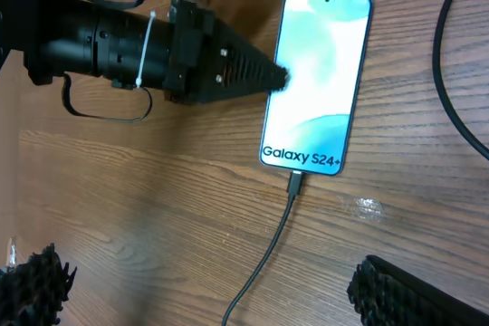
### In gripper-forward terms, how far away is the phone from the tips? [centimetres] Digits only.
22.7

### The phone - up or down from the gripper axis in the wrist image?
up

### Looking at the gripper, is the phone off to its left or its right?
right

